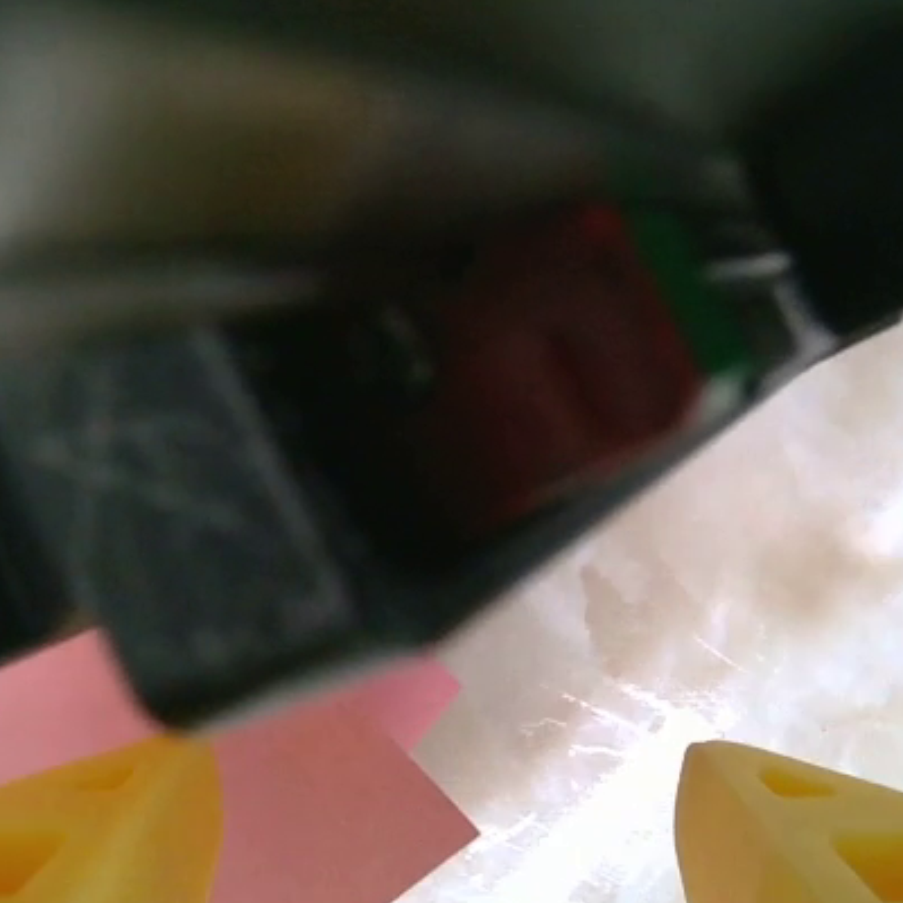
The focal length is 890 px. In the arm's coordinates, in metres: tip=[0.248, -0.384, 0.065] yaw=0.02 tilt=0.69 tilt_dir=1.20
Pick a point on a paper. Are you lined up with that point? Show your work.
Paper: pixel (314, 811)
Where the gripper would land if it went straight down: (354, 722)
Error right in the picture ≈ -0.005 m
Error up in the picture ≈ -0.013 m
Picture right, in the arm's axes = (cos(yaw), sin(yaw)) = (cos(0.02), sin(0.02)) = (1.000, 0.020)
Picture up, in the arm's axes = (-sin(yaw), cos(yaw)) = (-0.020, 1.000)
Move = error right · picture right + error up · picture up = -0.005 · (1.000, 0.020) + (-0.013) · (-0.020, 1.000) = (-0.005, -0.013) m
Goal = tip + move = (0.248, -0.384) + (-0.005, -0.013) = (0.243, -0.397) m
Distance to move = √((-0.005)² + (-0.013)²) = 0.014 m
Lined up (within 0.02 m)? 0.014 < 0.02, so yes
